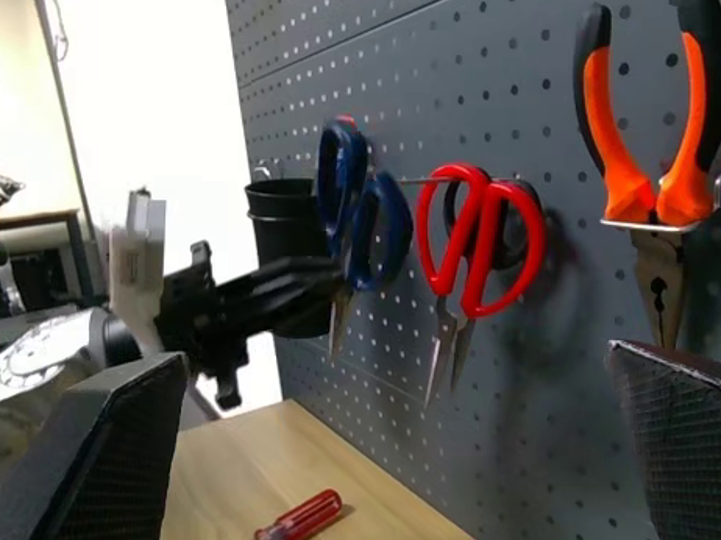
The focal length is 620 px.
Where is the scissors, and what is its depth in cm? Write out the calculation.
Pixel: (478, 230)
Opposite edges: (429, 284), (532, 280)
Apparent size = √((532 - 429)² + (284 - 280)²) = 103 px
Real size ≈ 6.2 cm
Distance from the camera = focal length × real size / apparent size = 620 × 6.2 / 103 = 37.3 cm
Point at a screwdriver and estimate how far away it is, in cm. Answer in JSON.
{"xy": [294, 526], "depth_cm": 52.9}
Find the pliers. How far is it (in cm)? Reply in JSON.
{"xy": [660, 217], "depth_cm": 24.8}
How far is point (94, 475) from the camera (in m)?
0.068
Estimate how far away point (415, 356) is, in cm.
50.5
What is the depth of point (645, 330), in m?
0.294
